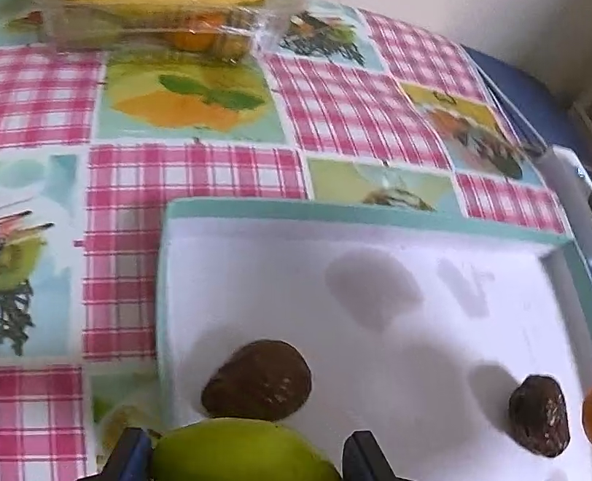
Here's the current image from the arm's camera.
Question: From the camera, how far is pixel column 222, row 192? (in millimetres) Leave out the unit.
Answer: 240

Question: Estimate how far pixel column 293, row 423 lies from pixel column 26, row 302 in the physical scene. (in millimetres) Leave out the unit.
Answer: 135

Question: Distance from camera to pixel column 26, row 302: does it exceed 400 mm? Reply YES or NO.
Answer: NO

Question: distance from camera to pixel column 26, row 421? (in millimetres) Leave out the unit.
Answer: 150

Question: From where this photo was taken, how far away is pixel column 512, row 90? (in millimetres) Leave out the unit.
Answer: 481

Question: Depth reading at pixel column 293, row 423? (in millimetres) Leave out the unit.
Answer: 186

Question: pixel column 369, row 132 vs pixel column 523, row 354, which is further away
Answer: pixel column 369, row 132

